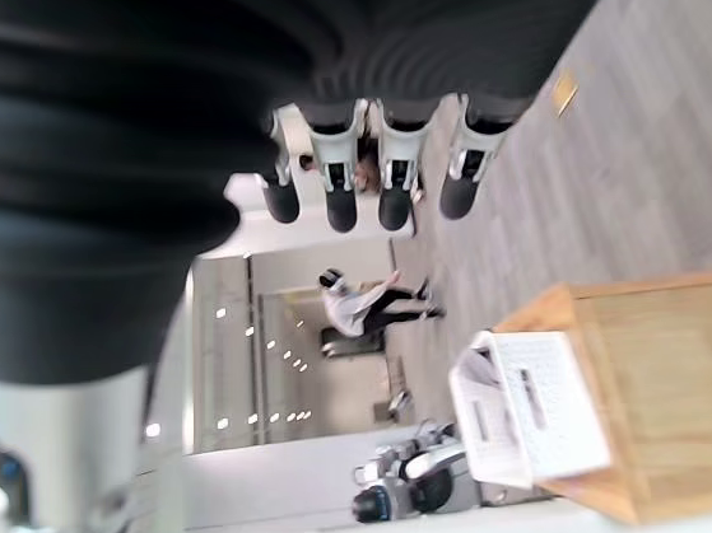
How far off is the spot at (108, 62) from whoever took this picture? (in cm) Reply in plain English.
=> The spot at (108, 62) has a depth from the camera of 5.6 cm.
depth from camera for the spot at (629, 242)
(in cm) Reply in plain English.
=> The spot at (629, 242) lies at roughly 104.8 cm from the camera.
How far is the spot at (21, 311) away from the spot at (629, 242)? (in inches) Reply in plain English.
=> The spot at (629, 242) lies at a distance from the spot at (21, 311) of about 48.8 in.
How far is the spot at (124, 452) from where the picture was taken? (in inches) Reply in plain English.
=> From where the picture was taken, the spot at (124, 452) is about 3.5 in away.
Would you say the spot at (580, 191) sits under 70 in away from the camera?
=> Yes.
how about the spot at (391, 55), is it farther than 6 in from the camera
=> No.
